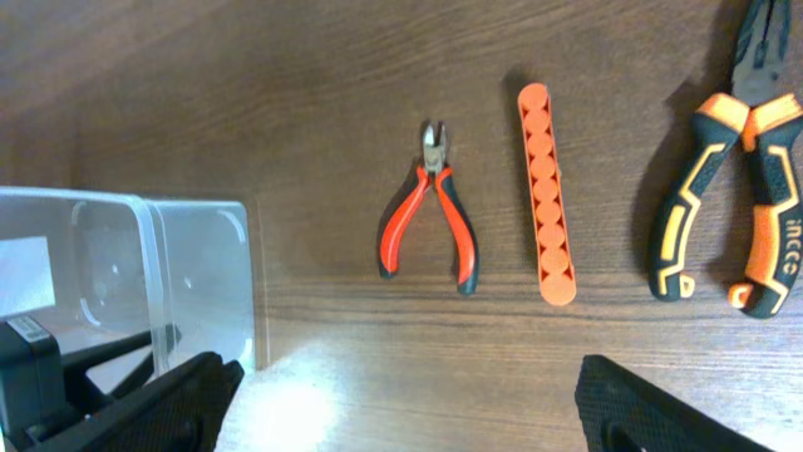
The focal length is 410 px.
1. In the left-right direction, how far is the pliers at pixel 433,171 from the fingers, in cm?
right: 2.2
2. Give the along-axis distance from the fingertip plane to the pliers at pixel 433,171. Report lengths in cm. Just the number.
18.4
3. Is the container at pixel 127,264 still farther away than 14 cm along the line the tool tip is pointing?
yep
4. Must the jaws be moved left so they line up with the container?
yep
